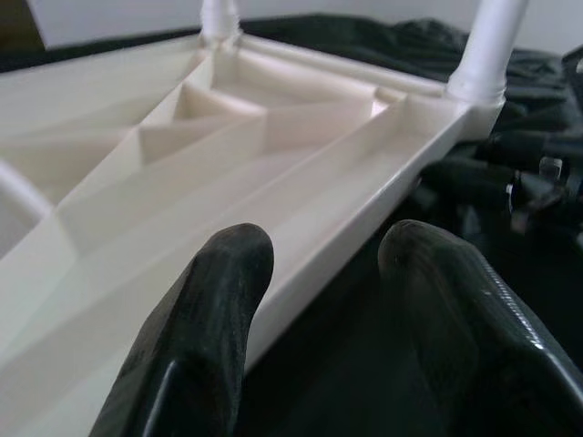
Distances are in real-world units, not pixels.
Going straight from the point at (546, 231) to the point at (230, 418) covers 0.238 m.
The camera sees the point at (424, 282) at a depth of 0.073 m.
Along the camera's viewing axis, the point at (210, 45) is 0.406 m out.
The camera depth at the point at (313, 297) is 0.172 m.
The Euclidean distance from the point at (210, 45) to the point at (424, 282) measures 0.406 m.
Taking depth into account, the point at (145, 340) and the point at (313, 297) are 0.118 m apart.
